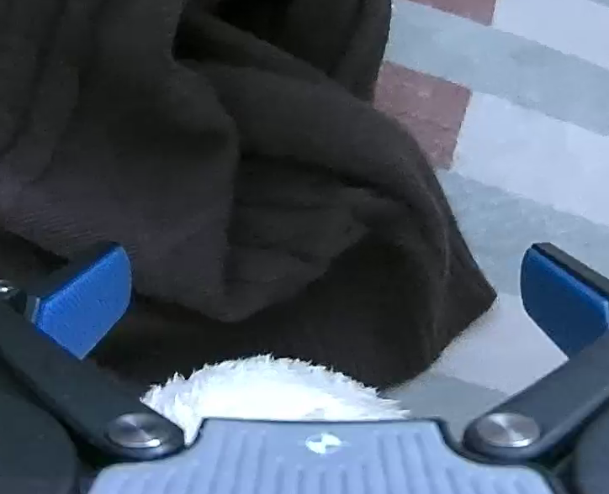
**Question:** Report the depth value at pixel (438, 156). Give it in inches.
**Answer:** 15.6 in

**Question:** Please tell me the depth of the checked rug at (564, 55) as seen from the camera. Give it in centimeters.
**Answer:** 43.7 cm

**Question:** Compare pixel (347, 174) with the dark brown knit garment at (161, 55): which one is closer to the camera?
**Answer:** The dark brown knit garment at (161, 55)

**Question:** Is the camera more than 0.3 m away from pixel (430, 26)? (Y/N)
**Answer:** Y

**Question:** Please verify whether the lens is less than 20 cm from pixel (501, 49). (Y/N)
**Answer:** N

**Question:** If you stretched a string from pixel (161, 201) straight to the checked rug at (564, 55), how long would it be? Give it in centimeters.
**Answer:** 33.6 cm

